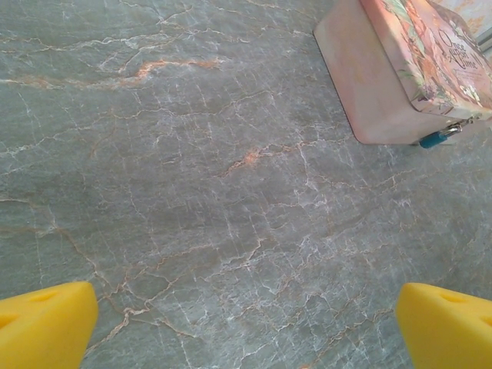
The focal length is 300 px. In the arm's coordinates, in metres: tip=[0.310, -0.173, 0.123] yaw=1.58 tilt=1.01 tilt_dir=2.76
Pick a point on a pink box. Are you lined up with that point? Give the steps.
Pink box: at (410, 72)
Going straight down, the gripper lands at: (152, 313)
Gap right in the picture ≈ 0.197 m
Gap up in the picture ≈ 0.214 m
Picture right, in the arm's axes = (cos(yaw), sin(yaw)) = (cos(1.58), sin(1.58)) = (-0.009, 1.000)
Picture up, in the arm's axes = (-sin(yaw), cos(yaw)) = (-1.000, -0.009)
Move = gap right × picture right + gap up × picture up = 0.197 × (-0.009, 1.000) + 0.214 × (-1.000, -0.009) = (-0.216, 0.195) m
New position = tip + move = (0.310, -0.173) + (-0.216, 0.195) = (0.094, 0.022) m
Length of the move = √((-0.216)² + 0.195²) = 0.291 m
Lined up (within 0.02 m)? 0.291 ≥ 0.02, so no
